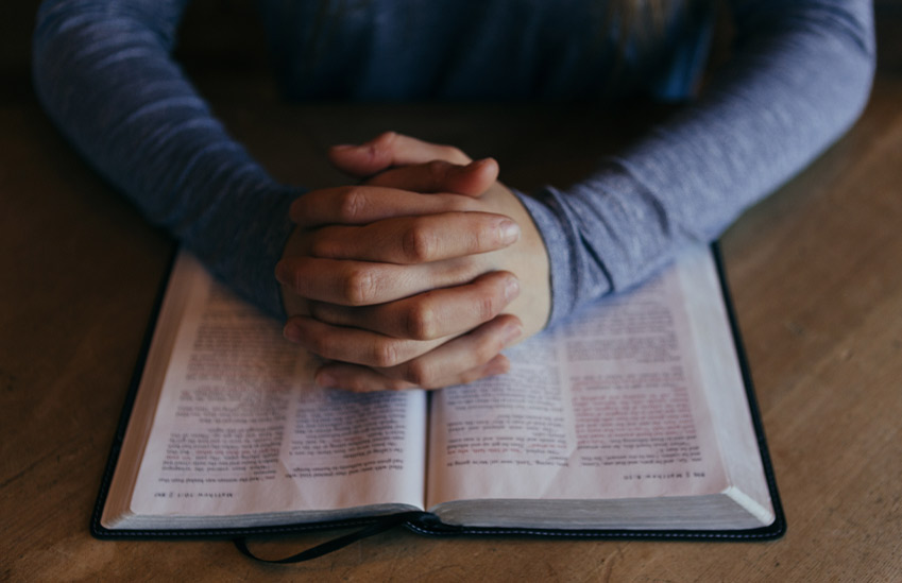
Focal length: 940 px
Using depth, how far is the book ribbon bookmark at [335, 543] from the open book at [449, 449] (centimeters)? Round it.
6 centimeters
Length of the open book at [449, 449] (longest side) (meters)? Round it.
0.27 meters
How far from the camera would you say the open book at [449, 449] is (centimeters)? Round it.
40 centimeters
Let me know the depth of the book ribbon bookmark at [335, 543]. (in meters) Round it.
0.38 meters
